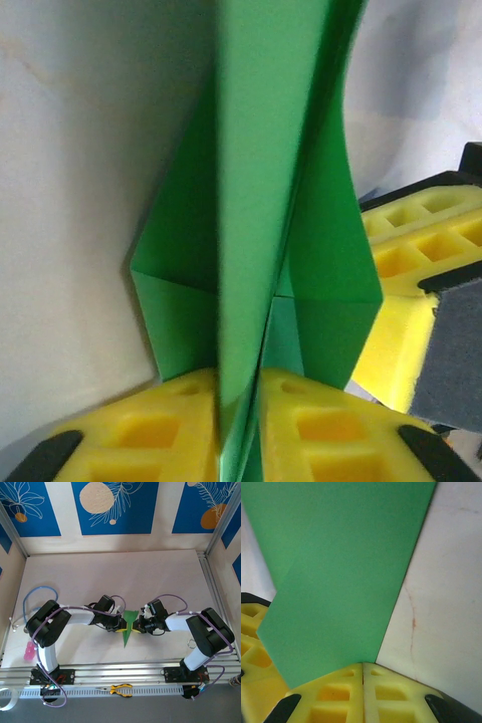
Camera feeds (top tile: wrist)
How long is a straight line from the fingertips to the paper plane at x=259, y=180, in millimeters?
My estimate: 54 millimeters.
